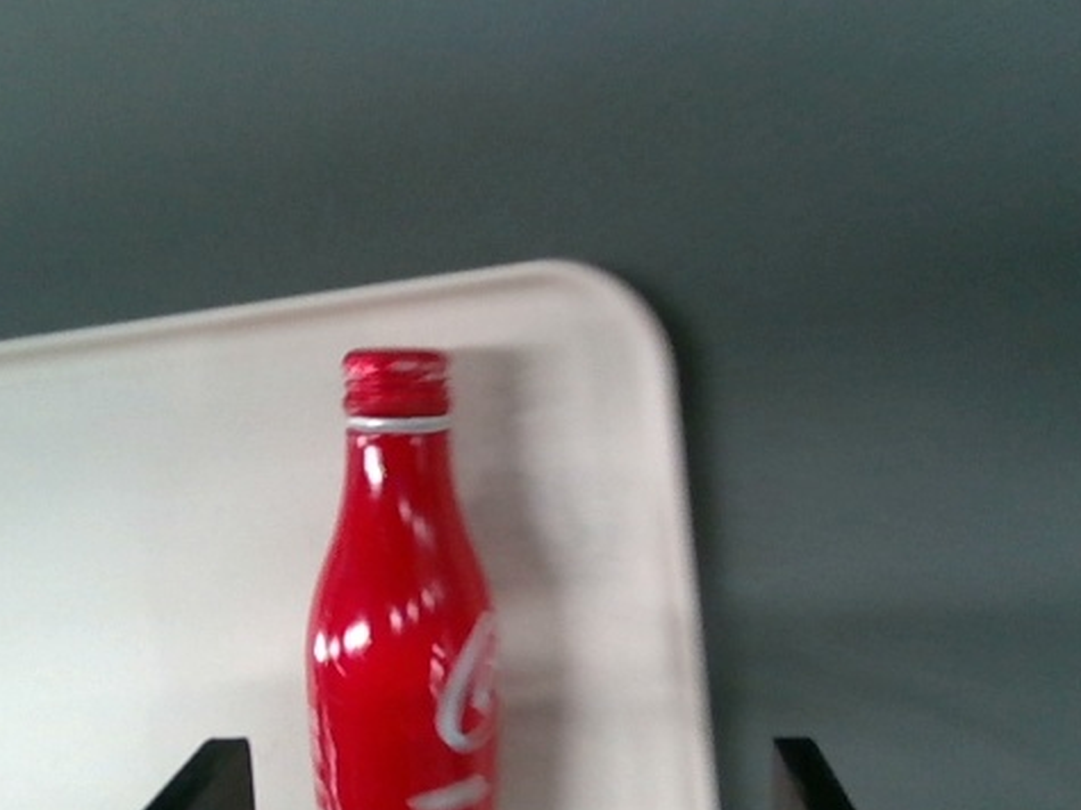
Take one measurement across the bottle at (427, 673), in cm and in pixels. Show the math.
True size ≈ 5.1 cm
Endpoints: (308, 673), (497, 673)
Apparent size = 497 - 308 = 189 px
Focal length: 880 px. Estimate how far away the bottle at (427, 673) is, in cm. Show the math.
Depth = focal length * true size / apparent size = 880 * 5.1 / 189 = 23.7 cm
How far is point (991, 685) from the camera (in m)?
0.245
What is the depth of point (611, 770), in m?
0.267
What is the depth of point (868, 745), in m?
0.254
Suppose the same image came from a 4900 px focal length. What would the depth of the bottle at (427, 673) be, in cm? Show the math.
Depth = focal length * true size / apparent size = 4900 * 5.1 / 189 = 132.2 cm
